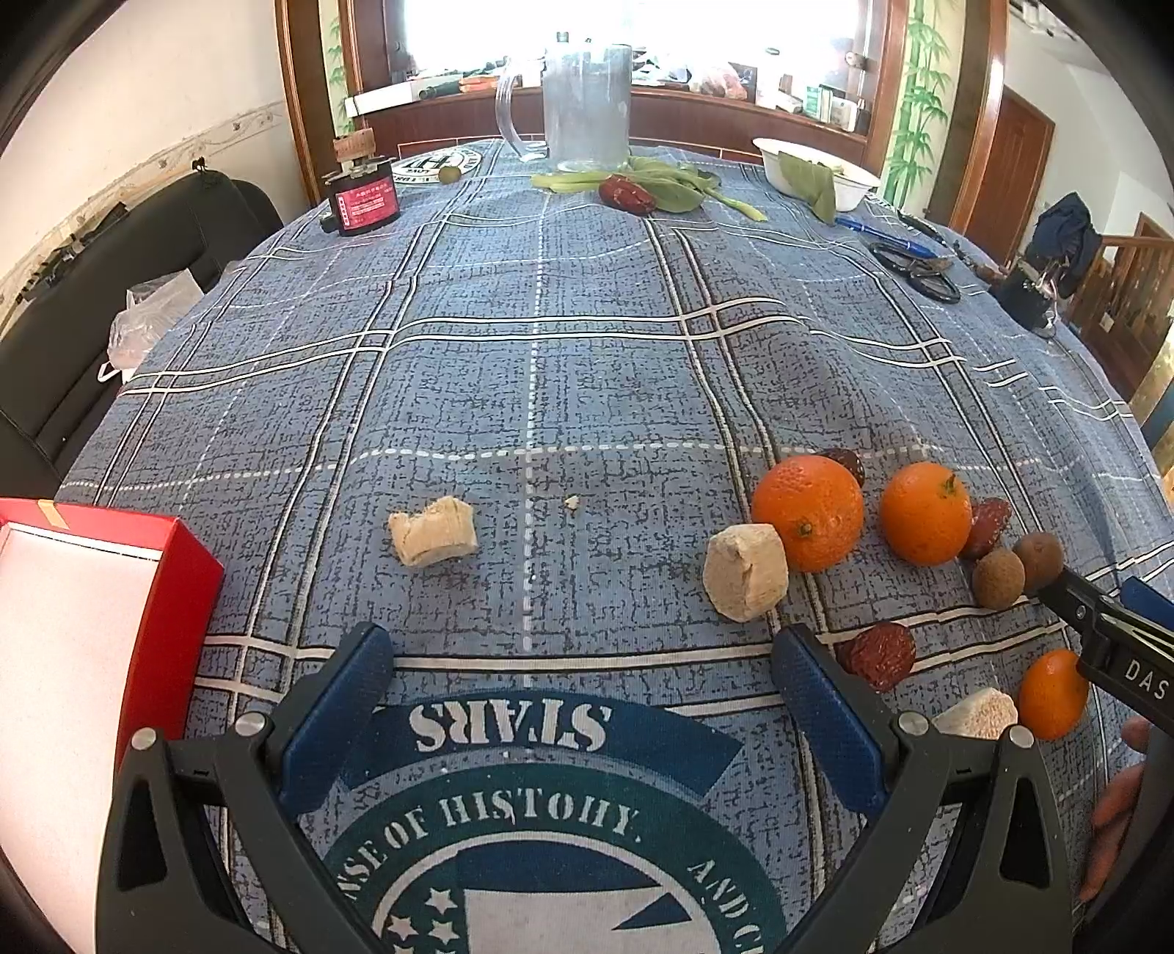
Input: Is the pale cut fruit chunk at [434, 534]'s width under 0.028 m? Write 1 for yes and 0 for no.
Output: 1
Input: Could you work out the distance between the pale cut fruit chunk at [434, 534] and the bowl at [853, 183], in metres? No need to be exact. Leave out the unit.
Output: 0.49
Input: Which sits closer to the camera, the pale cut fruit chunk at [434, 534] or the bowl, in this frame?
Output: pale cut fruit chunk
